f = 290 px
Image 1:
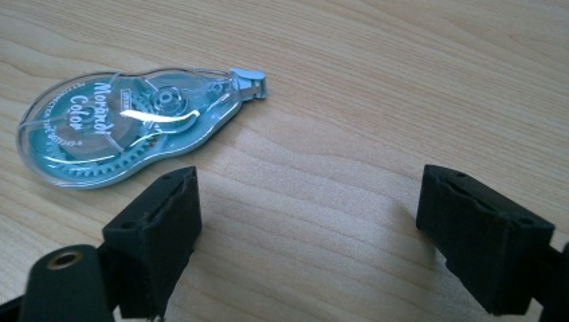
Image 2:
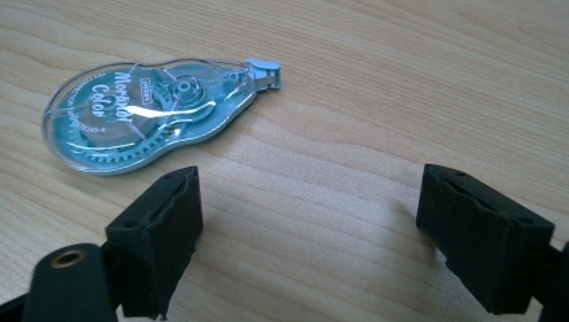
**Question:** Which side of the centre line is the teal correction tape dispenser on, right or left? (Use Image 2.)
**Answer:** left

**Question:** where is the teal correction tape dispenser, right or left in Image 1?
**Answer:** left

